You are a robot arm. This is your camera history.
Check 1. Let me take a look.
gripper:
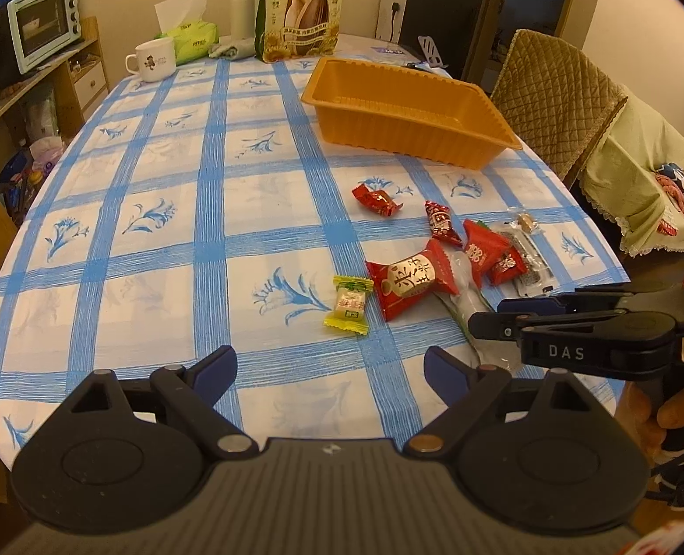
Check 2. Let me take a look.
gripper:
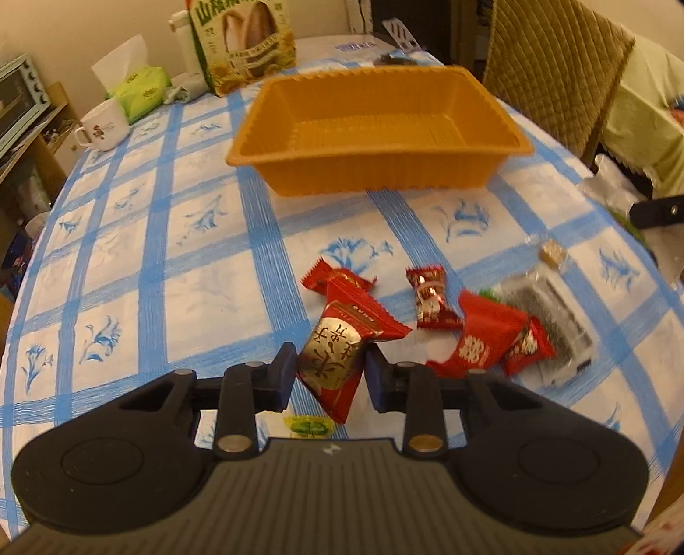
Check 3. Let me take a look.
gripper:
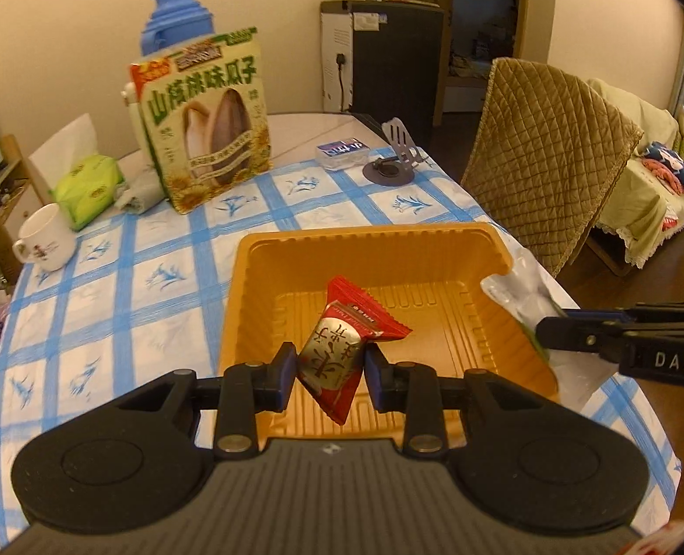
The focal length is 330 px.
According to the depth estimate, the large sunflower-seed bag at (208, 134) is 41.0 cm from the camera.
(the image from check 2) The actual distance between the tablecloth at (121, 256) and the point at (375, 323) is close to 30.2 cm.
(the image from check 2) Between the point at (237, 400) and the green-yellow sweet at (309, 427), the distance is 12.2 cm.
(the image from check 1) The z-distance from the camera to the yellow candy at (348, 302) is 24.4 cm.
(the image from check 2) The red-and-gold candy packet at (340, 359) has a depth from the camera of 14.4 cm.
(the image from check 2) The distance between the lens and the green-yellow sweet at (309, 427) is 18.4 cm.
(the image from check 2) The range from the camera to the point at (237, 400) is 7.7 cm.
